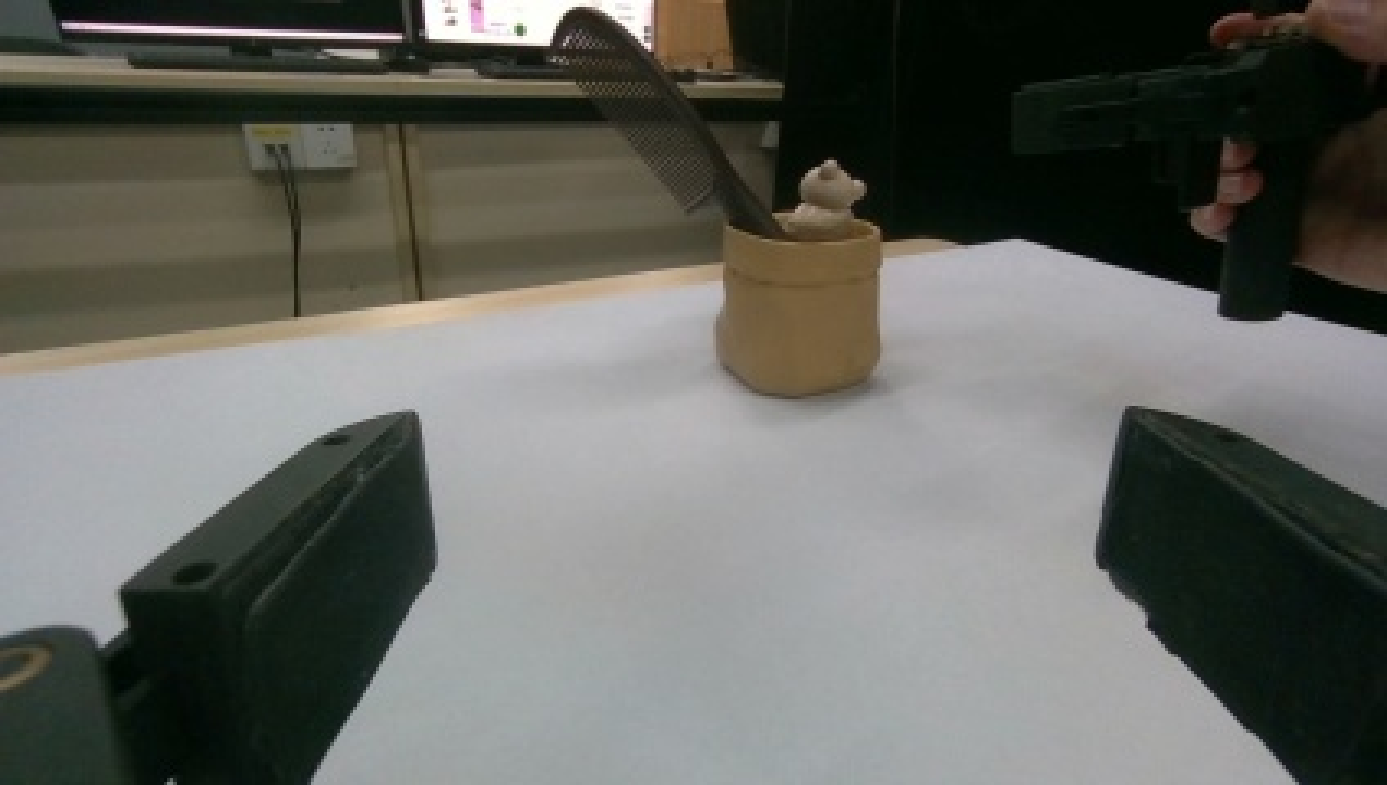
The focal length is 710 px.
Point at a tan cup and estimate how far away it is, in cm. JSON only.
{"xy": [803, 286], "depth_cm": 32.1}
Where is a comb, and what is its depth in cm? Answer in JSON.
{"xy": [619, 73], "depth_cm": 31.9}
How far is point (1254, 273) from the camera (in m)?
0.295
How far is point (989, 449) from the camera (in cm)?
31.4
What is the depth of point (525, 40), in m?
1.689
